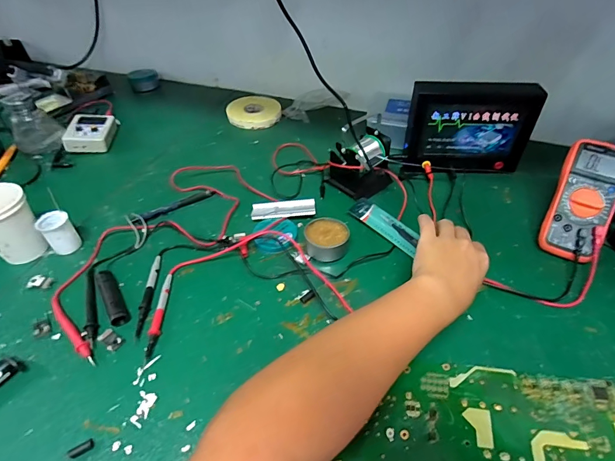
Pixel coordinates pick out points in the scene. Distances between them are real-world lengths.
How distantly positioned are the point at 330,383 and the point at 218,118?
0.682 metres

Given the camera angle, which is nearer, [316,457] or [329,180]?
[316,457]

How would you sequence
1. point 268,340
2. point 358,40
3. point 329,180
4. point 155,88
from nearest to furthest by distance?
point 268,340, point 329,180, point 358,40, point 155,88

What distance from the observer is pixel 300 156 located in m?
0.707

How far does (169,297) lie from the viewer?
498 mm

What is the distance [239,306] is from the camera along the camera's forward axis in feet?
1.601

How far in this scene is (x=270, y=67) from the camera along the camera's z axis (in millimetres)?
852

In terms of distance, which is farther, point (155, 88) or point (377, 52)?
point (155, 88)

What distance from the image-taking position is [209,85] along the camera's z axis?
0.937 m

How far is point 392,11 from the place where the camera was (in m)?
0.705

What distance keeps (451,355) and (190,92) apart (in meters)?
0.821

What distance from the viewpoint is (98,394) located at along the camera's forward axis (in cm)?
41.6

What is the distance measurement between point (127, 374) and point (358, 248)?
324 millimetres

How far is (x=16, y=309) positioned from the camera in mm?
503

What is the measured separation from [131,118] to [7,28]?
0.555 m

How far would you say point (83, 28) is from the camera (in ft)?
3.567

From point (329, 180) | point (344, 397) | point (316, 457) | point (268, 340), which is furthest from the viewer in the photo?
point (329, 180)

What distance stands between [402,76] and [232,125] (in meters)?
0.363

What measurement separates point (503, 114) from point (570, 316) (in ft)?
1.082

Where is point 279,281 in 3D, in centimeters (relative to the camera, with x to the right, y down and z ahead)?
(-3.6, 6.8, 51.4)

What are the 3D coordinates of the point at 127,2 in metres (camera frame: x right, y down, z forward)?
(-0.390, -0.499, 0.868)

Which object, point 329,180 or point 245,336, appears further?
point 329,180

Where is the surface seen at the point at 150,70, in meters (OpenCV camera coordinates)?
(-0.365, -0.376, 0.929)
